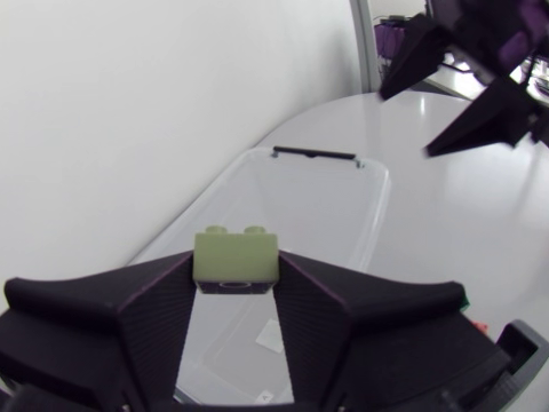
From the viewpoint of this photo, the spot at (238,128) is 66.0 cm away.
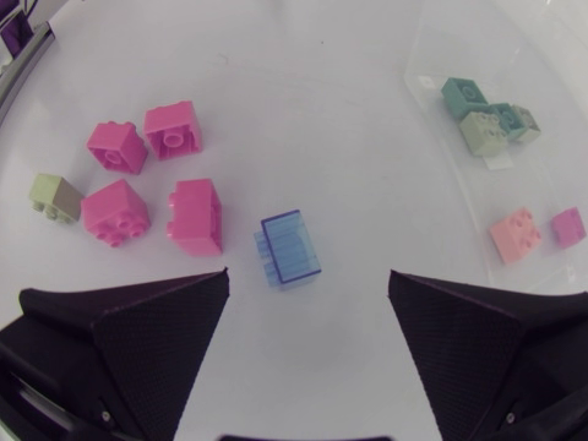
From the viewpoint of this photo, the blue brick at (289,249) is 12.4 cm away.
